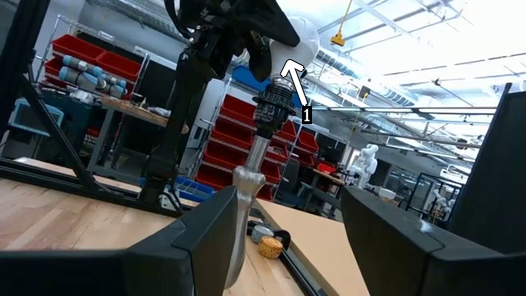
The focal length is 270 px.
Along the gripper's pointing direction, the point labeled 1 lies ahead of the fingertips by 8.7 inches.
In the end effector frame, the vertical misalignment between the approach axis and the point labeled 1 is 1.6 inches up.
